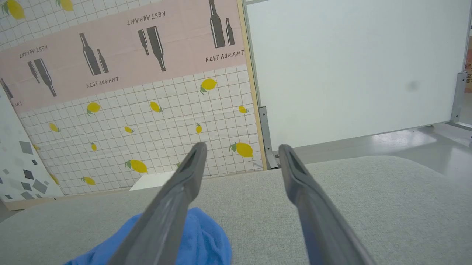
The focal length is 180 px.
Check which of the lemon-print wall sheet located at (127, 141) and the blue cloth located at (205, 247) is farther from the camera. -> lemon-print wall sheet
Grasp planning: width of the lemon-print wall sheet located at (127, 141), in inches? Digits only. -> 18.4
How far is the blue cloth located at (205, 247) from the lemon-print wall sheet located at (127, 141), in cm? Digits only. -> 88.7
